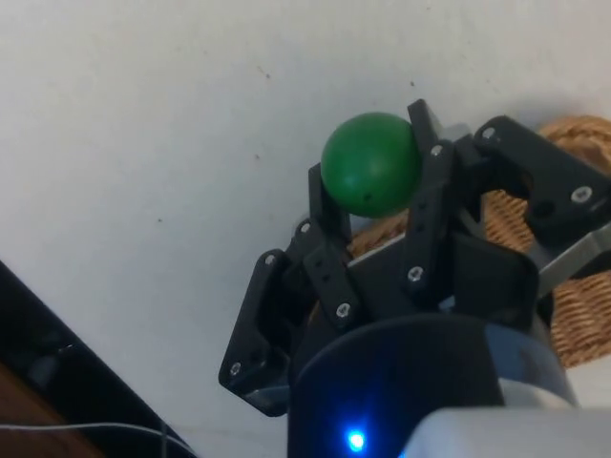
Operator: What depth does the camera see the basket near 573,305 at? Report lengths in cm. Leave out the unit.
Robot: 45.5
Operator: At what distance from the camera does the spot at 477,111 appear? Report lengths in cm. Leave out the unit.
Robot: 38.7
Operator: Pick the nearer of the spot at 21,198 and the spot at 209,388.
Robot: spot at 21,198
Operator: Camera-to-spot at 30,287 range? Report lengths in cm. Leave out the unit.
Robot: 57.9
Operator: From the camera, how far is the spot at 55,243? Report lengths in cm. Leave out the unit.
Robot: 53.2
